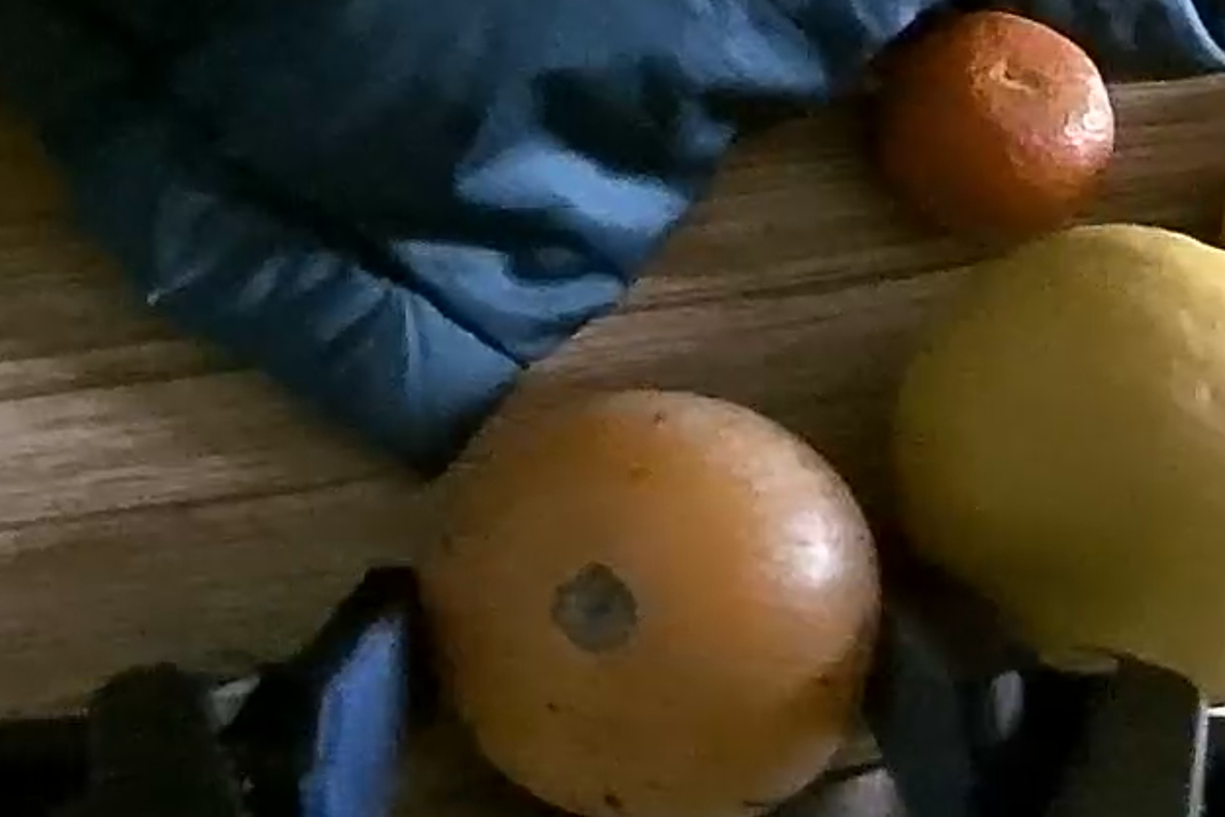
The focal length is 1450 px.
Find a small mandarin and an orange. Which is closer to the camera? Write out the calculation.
Small mandarin: pixel (996, 122), depth ~ 18.8 cm
Orange: pixel (657, 608), depth ~ 12.3 cm
Depths: 12.3 < 18.8
Closer to the camera: orange
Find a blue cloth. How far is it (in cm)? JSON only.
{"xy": [477, 147], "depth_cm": 15.9}
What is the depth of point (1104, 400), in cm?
14.6
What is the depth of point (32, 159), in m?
0.178
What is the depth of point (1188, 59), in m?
0.221
